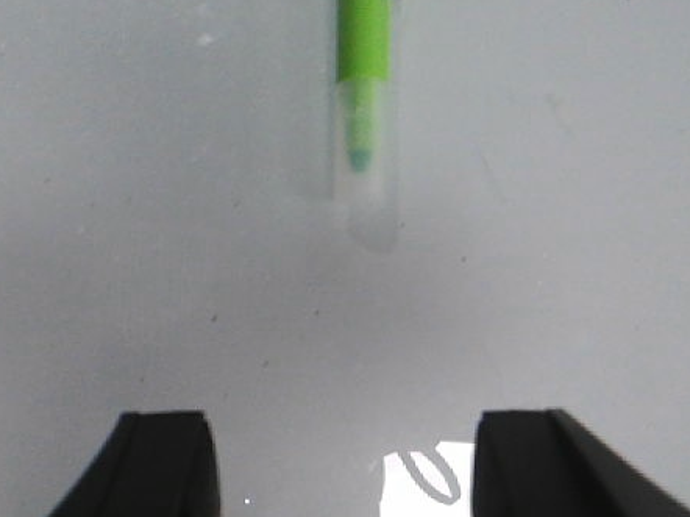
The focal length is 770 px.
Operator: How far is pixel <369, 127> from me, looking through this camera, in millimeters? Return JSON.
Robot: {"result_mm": 240}
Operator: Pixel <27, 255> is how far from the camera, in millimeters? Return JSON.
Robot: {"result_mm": 236}
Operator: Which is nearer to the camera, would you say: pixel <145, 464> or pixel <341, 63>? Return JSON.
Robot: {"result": "pixel <145, 464>"}
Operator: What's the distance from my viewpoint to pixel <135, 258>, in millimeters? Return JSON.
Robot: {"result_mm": 236}
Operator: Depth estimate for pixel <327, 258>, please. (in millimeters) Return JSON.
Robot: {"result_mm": 238}
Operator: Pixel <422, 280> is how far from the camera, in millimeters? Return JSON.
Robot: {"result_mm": 239}
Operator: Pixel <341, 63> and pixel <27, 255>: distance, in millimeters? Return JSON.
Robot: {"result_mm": 114}
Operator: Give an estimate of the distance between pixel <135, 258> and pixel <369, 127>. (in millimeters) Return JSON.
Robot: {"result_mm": 83}
